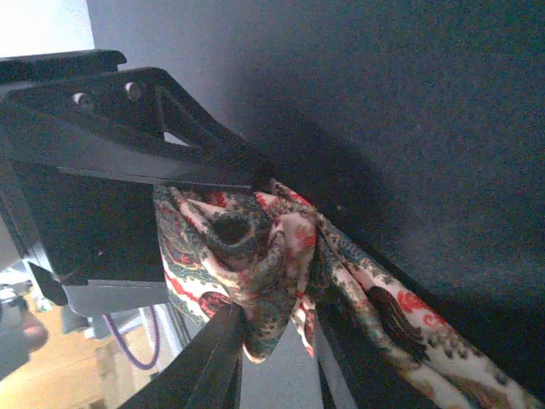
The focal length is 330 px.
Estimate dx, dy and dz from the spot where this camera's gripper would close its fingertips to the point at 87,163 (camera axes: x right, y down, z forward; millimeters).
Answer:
(-56, -46, 1)

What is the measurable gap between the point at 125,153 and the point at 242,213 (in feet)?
0.12

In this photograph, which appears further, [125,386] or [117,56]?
[125,386]

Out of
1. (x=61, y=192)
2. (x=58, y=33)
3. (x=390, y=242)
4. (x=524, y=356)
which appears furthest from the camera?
(x=58, y=33)

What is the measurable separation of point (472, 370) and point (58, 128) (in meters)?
0.11

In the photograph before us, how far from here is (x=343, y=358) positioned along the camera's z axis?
0.207ft

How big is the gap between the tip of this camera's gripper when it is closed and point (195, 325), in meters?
0.23

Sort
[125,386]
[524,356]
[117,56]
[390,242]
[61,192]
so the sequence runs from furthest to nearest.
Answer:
[125,386]
[117,56]
[61,192]
[390,242]
[524,356]

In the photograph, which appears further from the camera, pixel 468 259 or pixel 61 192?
pixel 61 192

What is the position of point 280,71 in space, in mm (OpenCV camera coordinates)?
(3, -40, 98)

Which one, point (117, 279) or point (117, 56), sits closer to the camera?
point (117, 279)

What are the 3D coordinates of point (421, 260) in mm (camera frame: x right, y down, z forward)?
(31, 11, 68)

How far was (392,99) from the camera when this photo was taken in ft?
0.22

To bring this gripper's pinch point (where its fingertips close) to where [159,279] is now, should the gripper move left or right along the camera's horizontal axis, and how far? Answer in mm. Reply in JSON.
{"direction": "left", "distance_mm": 43}

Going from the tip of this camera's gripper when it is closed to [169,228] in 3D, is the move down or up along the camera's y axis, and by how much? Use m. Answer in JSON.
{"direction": "up", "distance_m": 0.027}

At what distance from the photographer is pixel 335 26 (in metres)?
0.07

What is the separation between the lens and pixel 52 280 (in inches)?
5.65

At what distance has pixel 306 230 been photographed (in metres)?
0.09

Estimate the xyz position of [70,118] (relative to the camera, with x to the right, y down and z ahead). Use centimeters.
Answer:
(-5.6, -2.5, 9.2)

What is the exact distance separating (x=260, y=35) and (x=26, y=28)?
65.4 cm

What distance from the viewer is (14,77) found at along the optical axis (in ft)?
0.38

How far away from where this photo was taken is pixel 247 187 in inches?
3.75

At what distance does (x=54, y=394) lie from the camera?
113.56 inches

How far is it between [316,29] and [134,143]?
0.06 meters

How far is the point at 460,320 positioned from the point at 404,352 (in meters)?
0.01

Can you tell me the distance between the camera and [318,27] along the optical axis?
0.263 ft

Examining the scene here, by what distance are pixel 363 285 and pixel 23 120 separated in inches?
4.02
